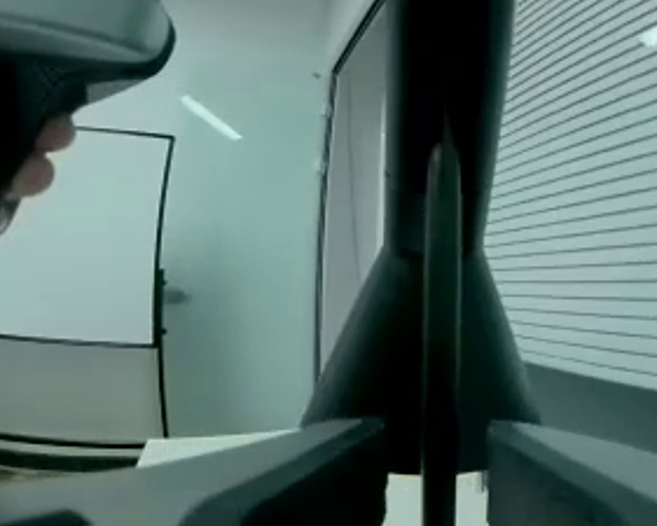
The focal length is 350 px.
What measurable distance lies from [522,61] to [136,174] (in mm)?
1475

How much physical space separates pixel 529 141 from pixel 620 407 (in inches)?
16.72

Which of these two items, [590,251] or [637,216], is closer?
[637,216]

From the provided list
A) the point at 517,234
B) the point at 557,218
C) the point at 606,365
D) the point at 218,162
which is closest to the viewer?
the point at 606,365

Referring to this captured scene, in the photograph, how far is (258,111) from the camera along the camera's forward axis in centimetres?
190.8

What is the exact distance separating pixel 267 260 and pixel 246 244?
133 mm

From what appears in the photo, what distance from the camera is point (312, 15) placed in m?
2.009

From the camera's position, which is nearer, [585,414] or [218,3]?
[585,414]

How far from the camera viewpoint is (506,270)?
532 millimetres

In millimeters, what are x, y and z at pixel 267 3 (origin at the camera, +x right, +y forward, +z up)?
(-467, 1973, 1569)

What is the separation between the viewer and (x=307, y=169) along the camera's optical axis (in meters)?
1.911

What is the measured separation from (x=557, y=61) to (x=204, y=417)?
1965 mm

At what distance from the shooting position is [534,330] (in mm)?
465

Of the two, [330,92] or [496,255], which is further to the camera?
[330,92]

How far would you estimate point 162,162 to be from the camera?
4.859 feet

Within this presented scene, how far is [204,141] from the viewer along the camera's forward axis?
1.861 metres

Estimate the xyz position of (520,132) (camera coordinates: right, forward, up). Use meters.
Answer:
(0.307, 0.506, 0.225)

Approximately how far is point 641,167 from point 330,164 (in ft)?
5.421

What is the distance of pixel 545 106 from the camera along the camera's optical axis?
0.448 metres

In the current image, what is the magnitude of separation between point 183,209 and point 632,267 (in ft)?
6.159

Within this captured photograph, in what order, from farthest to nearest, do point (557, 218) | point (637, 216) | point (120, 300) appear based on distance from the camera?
point (120, 300), point (557, 218), point (637, 216)

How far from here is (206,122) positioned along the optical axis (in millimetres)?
1868

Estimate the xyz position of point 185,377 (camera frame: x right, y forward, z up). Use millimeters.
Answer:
(-717, 1754, -549)
